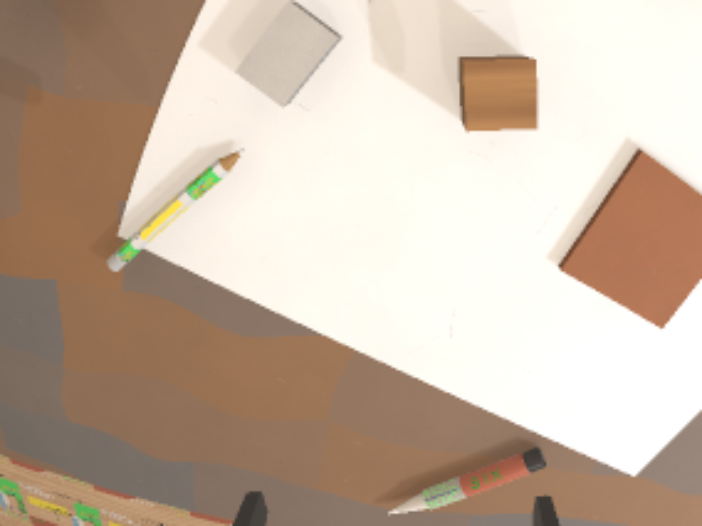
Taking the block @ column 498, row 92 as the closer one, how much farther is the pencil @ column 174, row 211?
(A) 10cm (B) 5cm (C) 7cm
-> (B) 5cm
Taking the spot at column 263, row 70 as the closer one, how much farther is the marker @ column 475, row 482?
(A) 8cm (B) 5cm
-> (A) 8cm
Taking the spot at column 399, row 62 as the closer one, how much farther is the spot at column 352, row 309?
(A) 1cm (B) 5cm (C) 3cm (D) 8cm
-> (B) 5cm
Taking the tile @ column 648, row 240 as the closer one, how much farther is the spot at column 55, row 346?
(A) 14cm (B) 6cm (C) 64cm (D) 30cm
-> (B) 6cm
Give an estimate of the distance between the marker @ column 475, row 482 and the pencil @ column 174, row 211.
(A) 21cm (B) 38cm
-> (A) 21cm
